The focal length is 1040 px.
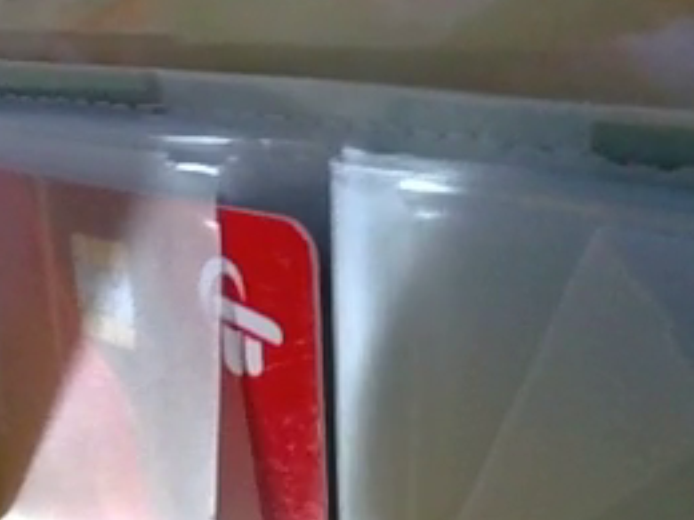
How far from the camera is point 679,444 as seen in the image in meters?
0.076

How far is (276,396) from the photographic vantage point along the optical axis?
0.096m

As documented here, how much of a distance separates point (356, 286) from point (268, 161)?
0.53 inches

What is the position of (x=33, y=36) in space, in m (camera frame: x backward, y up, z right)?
(-0.110, 0.024, -0.034)

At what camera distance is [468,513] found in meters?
0.087

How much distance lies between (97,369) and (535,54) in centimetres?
6.3

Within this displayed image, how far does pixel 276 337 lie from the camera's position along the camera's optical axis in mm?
94

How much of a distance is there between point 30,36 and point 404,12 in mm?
49

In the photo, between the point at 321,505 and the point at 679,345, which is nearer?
the point at 679,345

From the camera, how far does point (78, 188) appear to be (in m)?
0.108

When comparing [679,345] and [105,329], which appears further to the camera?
[105,329]

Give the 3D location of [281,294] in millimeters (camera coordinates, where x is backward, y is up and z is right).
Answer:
(-93, -3, -6)

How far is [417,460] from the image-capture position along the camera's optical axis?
0.089 m

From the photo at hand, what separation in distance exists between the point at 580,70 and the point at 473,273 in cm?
1.7

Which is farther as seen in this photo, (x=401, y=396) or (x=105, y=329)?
(x=105, y=329)

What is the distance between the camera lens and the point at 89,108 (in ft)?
0.348

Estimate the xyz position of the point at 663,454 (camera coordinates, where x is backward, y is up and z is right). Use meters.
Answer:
(-0.077, -0.014, 0.022)

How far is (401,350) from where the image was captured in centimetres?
8.7

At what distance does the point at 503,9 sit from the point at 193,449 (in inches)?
2.19

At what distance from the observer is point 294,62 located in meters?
0.089
